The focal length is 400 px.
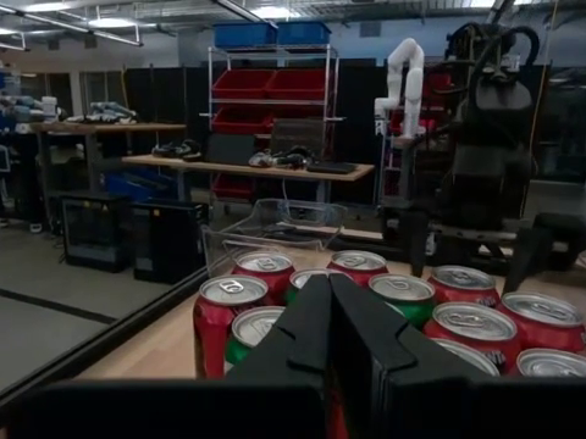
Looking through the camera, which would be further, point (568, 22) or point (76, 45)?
point (76, 45)

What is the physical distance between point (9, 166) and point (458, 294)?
4.54 m

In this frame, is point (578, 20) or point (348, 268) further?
point (578, 20)

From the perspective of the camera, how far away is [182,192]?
3451 millimetres

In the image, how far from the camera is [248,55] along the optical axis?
415.8 centimetres

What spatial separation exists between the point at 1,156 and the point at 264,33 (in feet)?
9.40

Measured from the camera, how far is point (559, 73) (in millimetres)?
4391

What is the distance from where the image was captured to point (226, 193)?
3.73m

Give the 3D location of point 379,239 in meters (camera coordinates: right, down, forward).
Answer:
(0.183, 0.043, 0.845)

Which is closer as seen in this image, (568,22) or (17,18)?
(568,22)

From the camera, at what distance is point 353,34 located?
15.387ft

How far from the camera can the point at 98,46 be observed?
506.6 centimetres

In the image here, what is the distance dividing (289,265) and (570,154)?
523.0 centimetres

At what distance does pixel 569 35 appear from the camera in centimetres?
429.5

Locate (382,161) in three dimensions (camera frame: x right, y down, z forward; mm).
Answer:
(812, -524, 3605)

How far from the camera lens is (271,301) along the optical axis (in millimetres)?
324

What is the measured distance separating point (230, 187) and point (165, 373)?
3376 millimetres

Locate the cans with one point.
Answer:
(261, 327)
